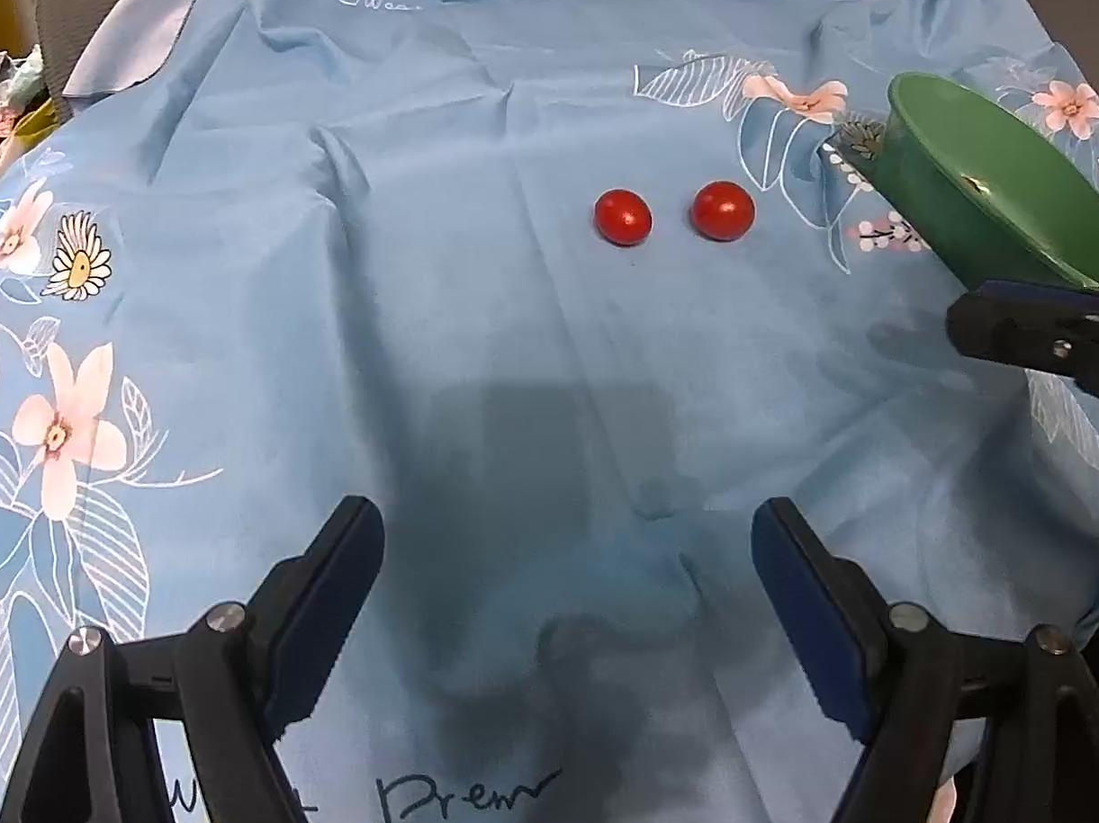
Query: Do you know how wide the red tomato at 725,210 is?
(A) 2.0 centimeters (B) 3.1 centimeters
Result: B
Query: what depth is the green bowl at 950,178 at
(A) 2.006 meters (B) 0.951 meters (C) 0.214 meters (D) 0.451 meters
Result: C
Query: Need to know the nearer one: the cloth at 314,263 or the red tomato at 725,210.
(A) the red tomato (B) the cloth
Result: B
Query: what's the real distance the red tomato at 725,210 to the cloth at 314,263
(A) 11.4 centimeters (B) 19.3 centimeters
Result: B
